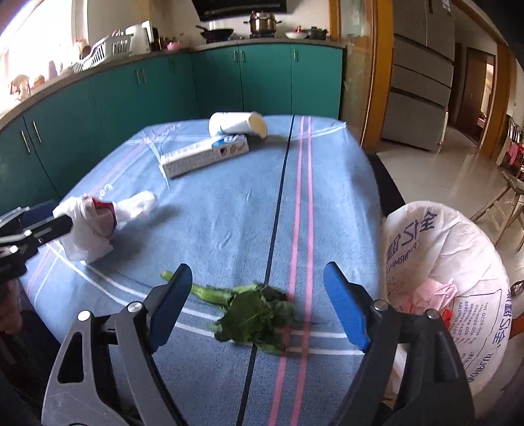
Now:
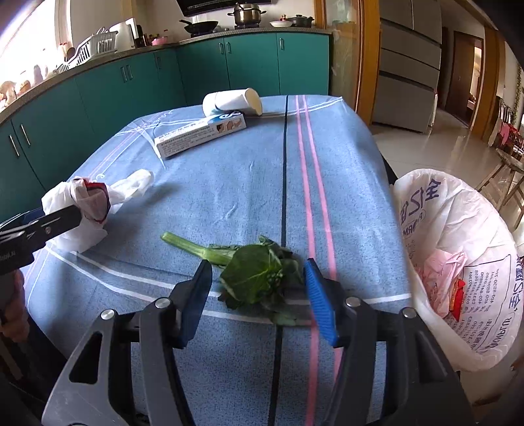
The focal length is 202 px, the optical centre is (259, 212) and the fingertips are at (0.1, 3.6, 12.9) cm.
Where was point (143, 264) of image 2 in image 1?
[144, 282]
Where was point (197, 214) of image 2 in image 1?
[195, 240]
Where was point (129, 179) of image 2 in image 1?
[135, 199]
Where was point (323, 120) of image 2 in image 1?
[324, 148]
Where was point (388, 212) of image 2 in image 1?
[371, 252]
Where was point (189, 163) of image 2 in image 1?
[191, 186]
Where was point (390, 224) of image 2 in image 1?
[371, 265]
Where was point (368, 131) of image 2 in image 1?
[367, 162]
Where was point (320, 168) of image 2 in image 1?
[313, 202]
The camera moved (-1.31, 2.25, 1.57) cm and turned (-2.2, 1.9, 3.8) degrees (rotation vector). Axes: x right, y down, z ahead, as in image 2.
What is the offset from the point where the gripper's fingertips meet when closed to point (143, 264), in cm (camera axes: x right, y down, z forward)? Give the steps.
Same point in image 1: (144, 282)
Lens distortion: too large to triangulate
Depth ≈ 13.6 cm
Right of the camera ≈ -9.1 cm
Down from the camera ≈ 4.1 cm
Offset = (right, down, depth) - fingertips = (-9.1, 4.1, 13.6) - (0.1, 3.6, 12.9) = (-9.2, 0.5, 0.7) cm
Would closing now pinch that exact spot? no
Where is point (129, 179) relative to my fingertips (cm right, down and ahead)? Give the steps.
Same point in image 1: (135, 199)
Lens distortion: too large to triangulate
Depth ≈ 18.1 cm
Right of the camera ≈ -13.9 cm
Down from the camera ≈ -3.5 cm
Offset = (right, down, depth) - fingertips = (-13.9, -3.5, 18.1) - (0.1, 3.6, 12.9) = (-14.0, -7.1, 5.2) cm
Would closing now pinch that exact spot? no
